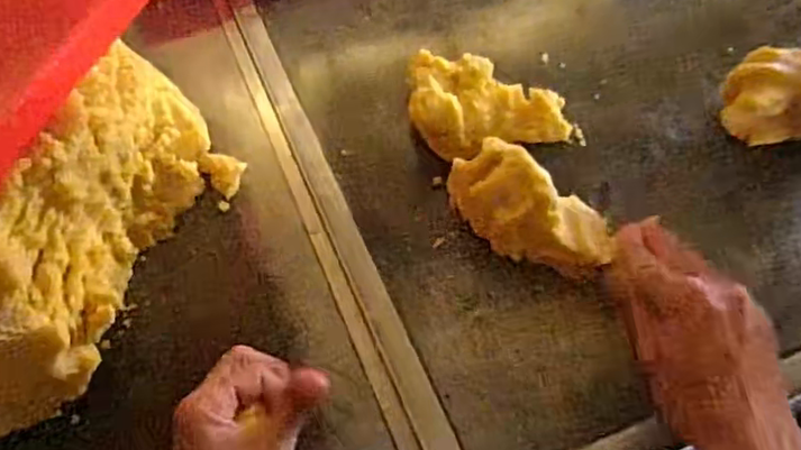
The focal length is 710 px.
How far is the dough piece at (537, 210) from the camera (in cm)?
50.0
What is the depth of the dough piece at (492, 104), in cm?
57.7
